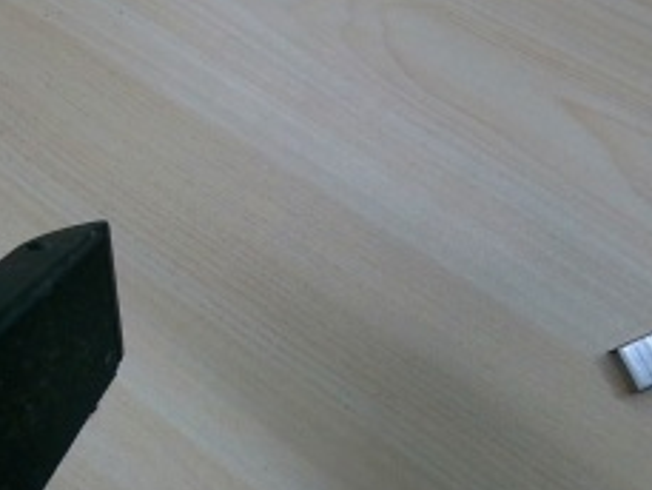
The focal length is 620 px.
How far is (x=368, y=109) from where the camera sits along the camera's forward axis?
201mm

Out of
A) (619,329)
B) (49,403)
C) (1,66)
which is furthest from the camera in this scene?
(1,66)

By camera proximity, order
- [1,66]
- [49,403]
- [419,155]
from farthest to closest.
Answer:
[1,66] → [419,155] → [49,403]

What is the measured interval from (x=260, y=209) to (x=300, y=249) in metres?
0.018

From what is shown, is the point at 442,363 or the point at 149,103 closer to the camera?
the point at 442,363

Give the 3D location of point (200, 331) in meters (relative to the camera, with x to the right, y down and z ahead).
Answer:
(-0.036, 0.025, 0.183)

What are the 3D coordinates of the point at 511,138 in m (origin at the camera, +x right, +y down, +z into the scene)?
(0.059, -0.034, 0.194)

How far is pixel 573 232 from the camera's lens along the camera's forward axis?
0.183 metres

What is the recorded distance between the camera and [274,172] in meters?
0.197

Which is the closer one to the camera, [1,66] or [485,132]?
[485,132]

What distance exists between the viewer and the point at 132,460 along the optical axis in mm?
173

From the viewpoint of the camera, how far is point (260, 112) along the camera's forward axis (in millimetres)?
204

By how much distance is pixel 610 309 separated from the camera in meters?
0.175

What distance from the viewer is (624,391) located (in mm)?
168

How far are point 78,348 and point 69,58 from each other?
167 mm

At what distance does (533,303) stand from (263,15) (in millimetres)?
134

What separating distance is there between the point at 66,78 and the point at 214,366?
0.115 meters

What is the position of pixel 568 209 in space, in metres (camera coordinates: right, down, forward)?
(0.074, -0.011, 0.186)

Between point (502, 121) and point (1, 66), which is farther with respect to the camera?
point (1, 66)

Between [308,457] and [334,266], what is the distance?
53mm

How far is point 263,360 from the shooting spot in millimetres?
179

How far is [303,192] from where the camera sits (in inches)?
7.63

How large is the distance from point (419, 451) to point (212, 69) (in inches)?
5.46
